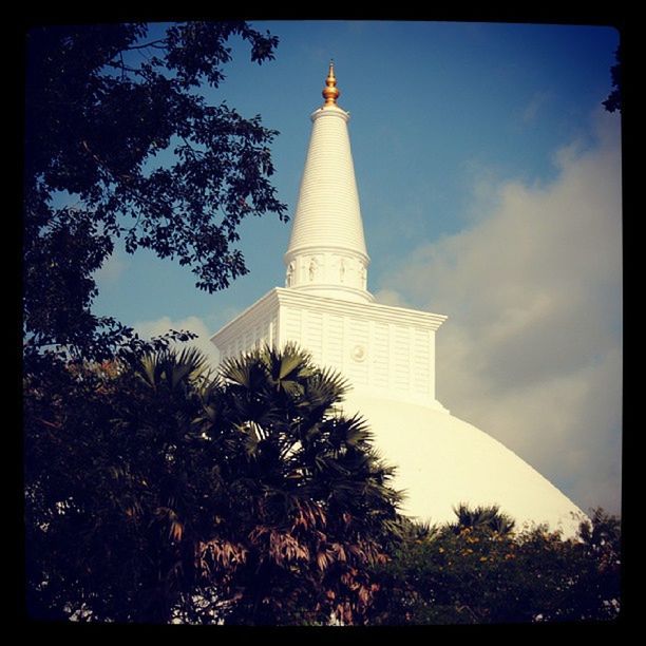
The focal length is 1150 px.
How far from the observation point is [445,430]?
41250mm

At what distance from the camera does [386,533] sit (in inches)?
798

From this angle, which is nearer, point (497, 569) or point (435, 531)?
point (497, 569)

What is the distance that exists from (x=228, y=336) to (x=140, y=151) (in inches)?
1192

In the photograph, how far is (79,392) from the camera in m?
16.1

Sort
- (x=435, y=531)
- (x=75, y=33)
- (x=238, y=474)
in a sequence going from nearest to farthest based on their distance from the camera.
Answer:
(x=75, y=33) < (x=238, y=474) < (x=435, y=531)

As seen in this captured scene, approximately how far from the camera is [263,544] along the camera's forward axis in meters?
18.3

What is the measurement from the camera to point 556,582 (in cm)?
1980

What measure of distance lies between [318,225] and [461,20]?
108ft

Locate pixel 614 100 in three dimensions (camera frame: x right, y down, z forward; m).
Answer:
(3.62, -2.76, 14.26)

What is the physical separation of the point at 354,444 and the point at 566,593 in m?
4.37

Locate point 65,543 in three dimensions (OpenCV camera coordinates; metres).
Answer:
(-3.57, 3.06, 15.96)

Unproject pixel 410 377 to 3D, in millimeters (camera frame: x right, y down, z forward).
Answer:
(3379, 2109, 44594)

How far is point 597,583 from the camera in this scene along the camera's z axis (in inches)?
749

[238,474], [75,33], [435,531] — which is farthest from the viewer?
[435,531]

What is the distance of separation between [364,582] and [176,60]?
9107mm

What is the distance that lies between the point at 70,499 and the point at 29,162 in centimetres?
476

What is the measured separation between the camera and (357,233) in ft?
145

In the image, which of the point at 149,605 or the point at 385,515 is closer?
the point at 149,605

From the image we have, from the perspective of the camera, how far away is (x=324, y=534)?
749 inches

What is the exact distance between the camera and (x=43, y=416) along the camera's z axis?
1563cm

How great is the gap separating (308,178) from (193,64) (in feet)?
91.9
